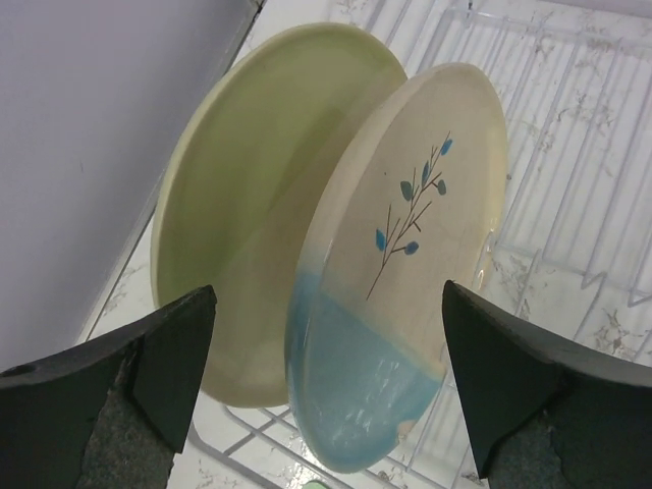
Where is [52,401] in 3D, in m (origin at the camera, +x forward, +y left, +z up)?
(0.063, 0.045, -0.025)

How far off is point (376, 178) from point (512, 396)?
87 millimetres

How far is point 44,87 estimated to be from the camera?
0.30m

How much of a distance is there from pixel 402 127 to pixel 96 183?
13.17 inches

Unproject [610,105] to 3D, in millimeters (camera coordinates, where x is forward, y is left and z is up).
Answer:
(318, -224, 113)

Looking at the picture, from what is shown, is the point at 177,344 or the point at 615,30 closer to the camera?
the point at 177,344

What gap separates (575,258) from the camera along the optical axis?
29.7 centimetres

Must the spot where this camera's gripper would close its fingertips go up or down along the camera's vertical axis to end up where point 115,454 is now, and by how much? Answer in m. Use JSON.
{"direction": "down", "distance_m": 0.024}

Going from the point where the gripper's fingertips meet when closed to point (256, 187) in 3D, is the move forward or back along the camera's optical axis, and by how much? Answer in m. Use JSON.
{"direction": "forward", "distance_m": 0.031}

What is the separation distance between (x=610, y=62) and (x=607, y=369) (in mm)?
355

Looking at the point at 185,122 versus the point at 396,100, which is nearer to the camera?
the point at 396,100

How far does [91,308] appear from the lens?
404mm

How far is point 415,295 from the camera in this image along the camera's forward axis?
208 millimetres

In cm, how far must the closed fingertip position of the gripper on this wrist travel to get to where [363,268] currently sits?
2.0

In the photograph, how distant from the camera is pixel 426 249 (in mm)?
204

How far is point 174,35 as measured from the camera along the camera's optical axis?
39.2cm

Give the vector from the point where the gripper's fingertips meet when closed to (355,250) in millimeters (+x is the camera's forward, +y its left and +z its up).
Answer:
(1, -10, 17)

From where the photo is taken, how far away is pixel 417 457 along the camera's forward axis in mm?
287

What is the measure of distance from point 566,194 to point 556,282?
0.07 meters

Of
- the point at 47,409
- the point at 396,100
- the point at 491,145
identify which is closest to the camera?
the point at 47,409

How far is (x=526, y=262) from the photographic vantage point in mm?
303

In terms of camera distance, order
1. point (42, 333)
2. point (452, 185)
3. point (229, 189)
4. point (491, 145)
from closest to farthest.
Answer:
point (229, 189) < point (452, 185) < point (491, 145) < point (42, 333)

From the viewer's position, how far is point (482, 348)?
10.8cm

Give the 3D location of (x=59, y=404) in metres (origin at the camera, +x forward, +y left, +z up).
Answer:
(0.064, 0.045, -0.026)

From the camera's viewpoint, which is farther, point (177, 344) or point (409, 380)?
point (409, 380)

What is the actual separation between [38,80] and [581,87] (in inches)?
16.89

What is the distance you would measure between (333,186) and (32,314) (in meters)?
0.37
